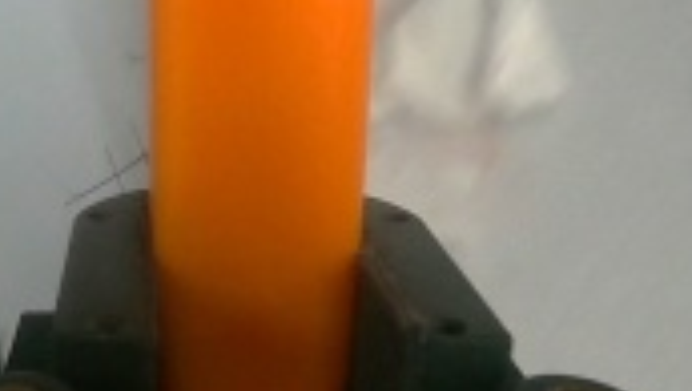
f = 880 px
The image puts point (x=98, y=70) at a depth of 192 mm.
Relative to the camera, the brush at pixel (x=259, y=38) sits at a depth of 84 mm.
Of point (x=70, y=175) and point (x=372, y=332), the shallower in depth is point (x=372, y=332).
The distance between the camera and point (x=673, y=155) comes out to 186 mm.
The camera is separated from point (x=424, y=126) by 186 mm.
